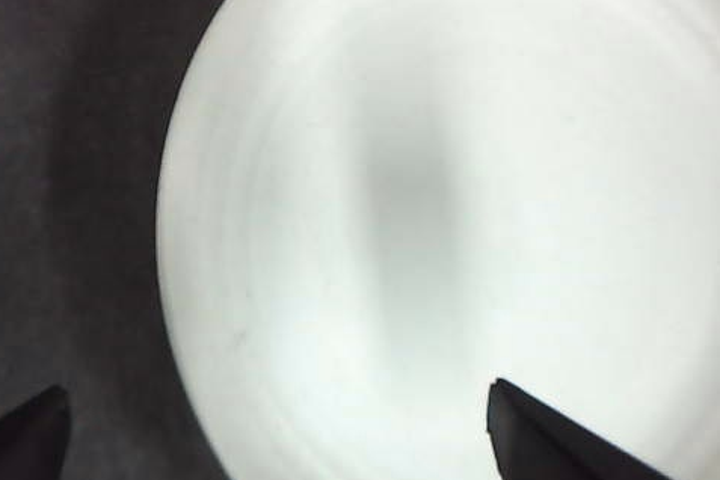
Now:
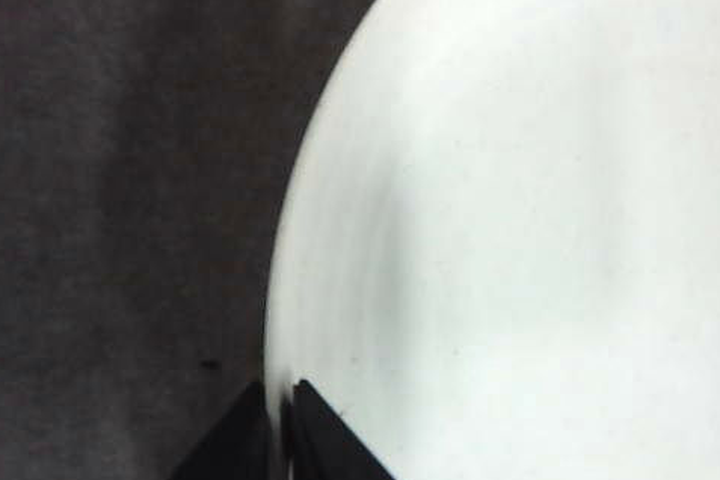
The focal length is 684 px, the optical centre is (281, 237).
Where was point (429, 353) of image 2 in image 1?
[343, 289]
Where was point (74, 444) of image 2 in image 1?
[75, 368]
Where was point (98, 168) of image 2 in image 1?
[87, 160]
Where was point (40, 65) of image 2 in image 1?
[42, 87]
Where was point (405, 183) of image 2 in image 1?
[316, 161]
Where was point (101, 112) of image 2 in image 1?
[88, 119]
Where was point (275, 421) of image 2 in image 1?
on the gripper
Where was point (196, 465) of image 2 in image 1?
on the gripper
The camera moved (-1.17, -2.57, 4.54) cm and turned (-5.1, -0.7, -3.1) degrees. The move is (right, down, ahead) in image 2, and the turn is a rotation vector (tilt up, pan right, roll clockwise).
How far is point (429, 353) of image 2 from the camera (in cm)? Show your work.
In image 1: (343, 289)
Lens distortion: small
Corrected for the turn = (343, 289) rotated by (5.1, 0.7, 3.1) degrees = (350, 232)
Parallax in y = 232 - 353 = -121 px
Pixels from centre = 232 - 237 = -5 px
Depth = (focal length · move down - pixels from centre · move ahead) / parallax = (684 · (-2.57) - (-5) · 4.54) / (-121) = (-1757.88 - (-22.7)) / (-121) = -1735.18 / (-121) = 14.3 cm
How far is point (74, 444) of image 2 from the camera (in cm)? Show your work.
In image 1: (75, 368)
Lens distortion: small
Corrected for the turn = (75, 368) rotated by (5.1, 0.7, 3.1) degrees = (81, 295)
Parallax in y = 295 - 444 = -149 px
Pixels from centre = 295 - 237 = 58 px
Depth = (focal length · move down - pixels from centre · move ahead) / parallax = (684 · (-2.57) - 58 · 4.54) / (-149) = (-1757.88 - 263.32) / (-149) = -2021.2 / (-149) = 13.6 cm
